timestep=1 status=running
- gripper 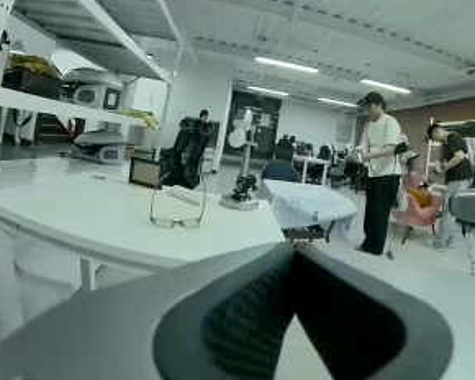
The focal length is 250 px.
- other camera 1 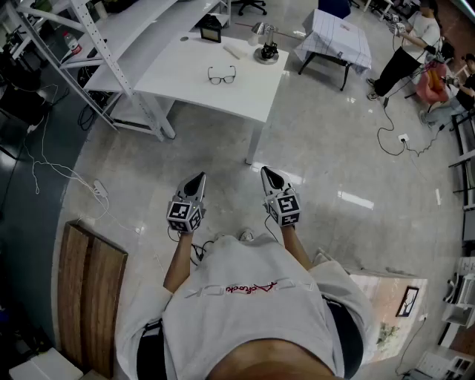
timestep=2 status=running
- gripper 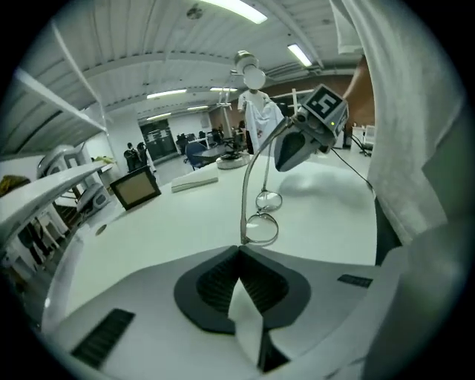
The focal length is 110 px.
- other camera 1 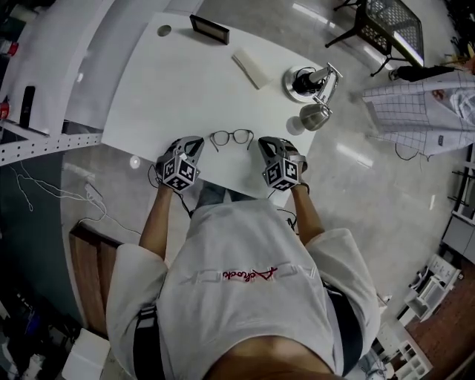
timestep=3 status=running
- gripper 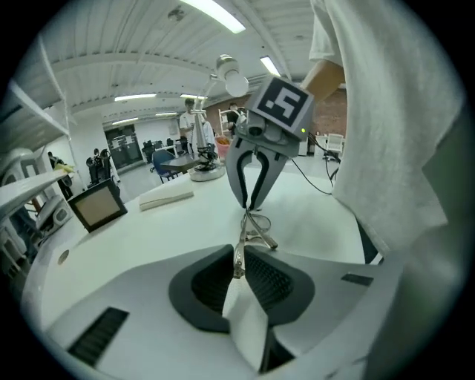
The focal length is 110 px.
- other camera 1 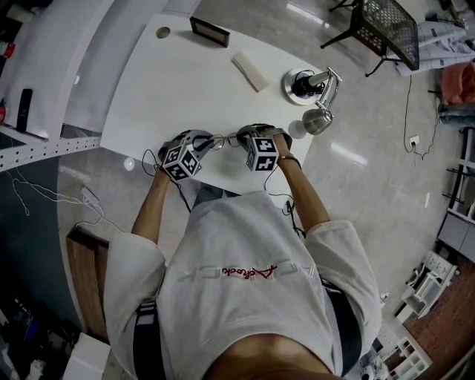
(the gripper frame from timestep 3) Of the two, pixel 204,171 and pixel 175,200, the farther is pixel 204,171.
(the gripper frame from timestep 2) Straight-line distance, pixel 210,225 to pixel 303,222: 0.16 meters.
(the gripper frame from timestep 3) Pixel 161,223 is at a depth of 0.21 meters.
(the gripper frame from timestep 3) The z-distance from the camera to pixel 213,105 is 4.53 meters.
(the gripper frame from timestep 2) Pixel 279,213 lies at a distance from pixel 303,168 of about 0.22 meters.
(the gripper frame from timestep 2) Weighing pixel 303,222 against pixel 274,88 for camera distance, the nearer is pixel 303,222.
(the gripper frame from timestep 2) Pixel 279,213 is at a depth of 0.19 meters.
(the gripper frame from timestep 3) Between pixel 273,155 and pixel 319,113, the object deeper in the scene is pixel 319,113.
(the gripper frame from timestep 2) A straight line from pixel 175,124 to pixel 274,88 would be 4.75 meters long.
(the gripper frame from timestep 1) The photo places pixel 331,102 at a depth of 4.38 meters.
